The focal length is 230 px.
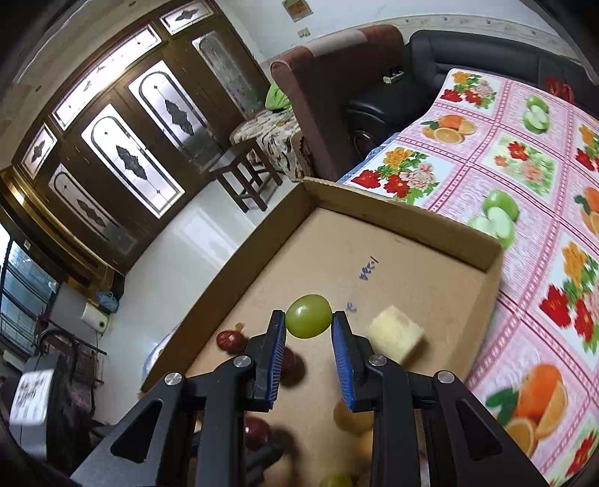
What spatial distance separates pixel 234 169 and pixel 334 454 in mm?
1604

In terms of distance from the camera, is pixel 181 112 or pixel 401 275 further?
pixel 181 112

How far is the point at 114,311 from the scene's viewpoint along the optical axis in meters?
2.131

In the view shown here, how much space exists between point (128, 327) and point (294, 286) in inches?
101.11

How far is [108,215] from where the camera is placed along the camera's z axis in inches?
81.42

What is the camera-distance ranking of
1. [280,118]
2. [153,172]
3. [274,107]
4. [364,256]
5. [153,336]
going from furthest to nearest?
[153,172]
[274,107]
[280,118]
[153,336]
[364,256]

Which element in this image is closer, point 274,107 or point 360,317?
point 360,317

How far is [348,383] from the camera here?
0.234 feet

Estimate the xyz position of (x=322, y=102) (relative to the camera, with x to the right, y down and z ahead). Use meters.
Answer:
(0.088, -0.812, 1.004)

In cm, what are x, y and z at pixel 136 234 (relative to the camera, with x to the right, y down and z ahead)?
(-222.5, -30.5, 242.5)

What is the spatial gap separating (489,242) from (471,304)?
4.9 centimetres

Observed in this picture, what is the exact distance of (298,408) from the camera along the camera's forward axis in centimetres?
14.7

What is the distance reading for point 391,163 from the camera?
25.6 centimetres

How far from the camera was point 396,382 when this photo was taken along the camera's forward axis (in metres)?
0.065

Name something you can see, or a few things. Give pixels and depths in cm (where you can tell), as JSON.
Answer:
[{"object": "tray", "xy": [404, 221], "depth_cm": 17.9}, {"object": "pink fruit-print tablecloth", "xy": [524, 180]}, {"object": "green grape", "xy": [309, 315], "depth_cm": 11.4}]

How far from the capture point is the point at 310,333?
0.115 m

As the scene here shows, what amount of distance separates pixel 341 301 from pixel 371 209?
85mm

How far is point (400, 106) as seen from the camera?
0.895 metres
